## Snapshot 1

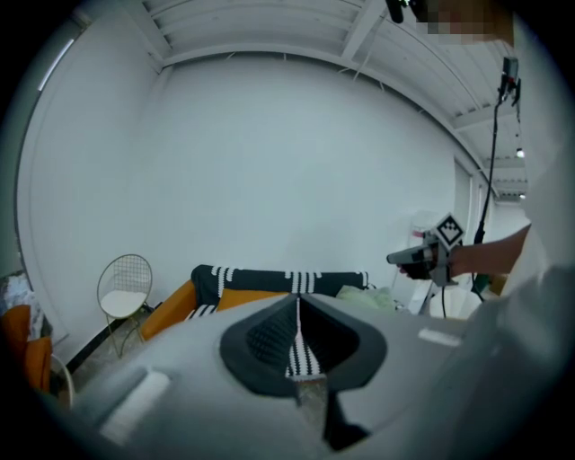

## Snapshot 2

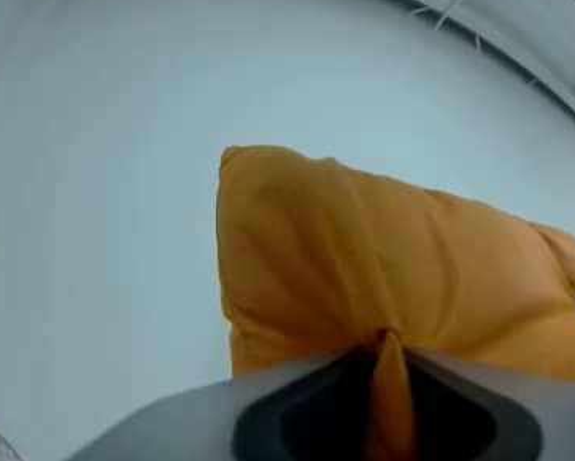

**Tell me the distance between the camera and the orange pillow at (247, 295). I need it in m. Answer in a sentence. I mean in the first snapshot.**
Its depth is about 1.093 metres.

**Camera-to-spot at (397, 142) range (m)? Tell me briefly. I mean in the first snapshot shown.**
Looks like 1.207 metres.

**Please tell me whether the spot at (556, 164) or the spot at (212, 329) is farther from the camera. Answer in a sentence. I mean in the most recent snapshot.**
That's the spot at (556, 164).

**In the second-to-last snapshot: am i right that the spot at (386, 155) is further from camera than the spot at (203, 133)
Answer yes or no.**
Yes

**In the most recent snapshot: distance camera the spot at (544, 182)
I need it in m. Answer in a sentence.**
It's 1.110 metres away.

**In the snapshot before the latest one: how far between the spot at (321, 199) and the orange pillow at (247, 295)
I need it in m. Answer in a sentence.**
They're about 1.092 metres apart.

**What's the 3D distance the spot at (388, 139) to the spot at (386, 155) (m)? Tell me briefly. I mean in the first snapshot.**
approx 0.220 metres

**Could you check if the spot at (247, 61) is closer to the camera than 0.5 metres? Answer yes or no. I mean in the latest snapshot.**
No

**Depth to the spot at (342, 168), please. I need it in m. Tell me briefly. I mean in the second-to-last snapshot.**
1.190 metres.

